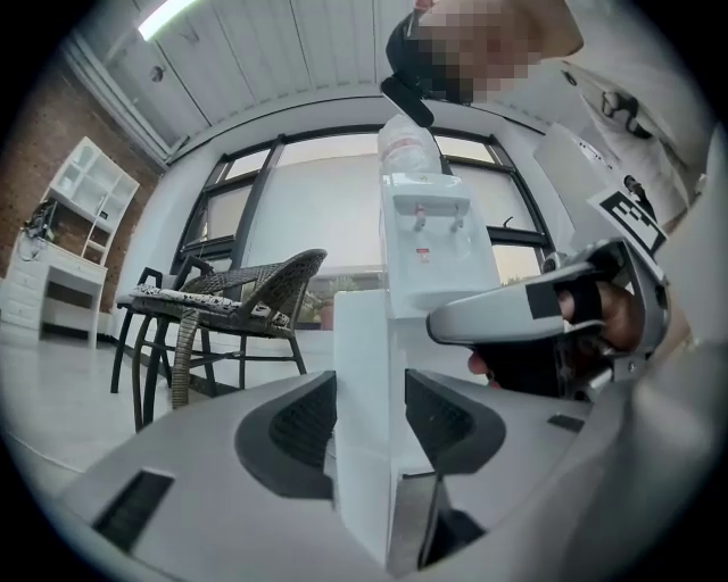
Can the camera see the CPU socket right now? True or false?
False.
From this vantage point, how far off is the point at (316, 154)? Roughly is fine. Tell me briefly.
The point at (316, 154) sits 5 feet from the camera.
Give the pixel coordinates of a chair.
(266, 289)
